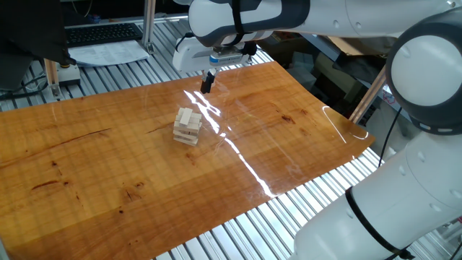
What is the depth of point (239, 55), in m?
0.82
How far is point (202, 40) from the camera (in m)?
0.60
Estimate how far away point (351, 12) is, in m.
0.42
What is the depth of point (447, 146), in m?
0.37
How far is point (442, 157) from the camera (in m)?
0.37
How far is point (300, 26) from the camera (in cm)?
46.6
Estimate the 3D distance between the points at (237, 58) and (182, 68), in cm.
15.6
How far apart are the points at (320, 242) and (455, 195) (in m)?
0.19
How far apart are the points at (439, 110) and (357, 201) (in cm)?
20.4
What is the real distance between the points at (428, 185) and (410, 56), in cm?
16.6
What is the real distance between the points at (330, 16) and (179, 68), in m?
0.40
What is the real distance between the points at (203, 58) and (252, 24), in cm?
27.8
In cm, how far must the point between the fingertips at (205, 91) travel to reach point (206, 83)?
3.8
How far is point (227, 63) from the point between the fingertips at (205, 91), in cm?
10.5
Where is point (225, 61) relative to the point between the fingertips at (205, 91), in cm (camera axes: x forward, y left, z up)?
-6.5, -5.5, 6.6
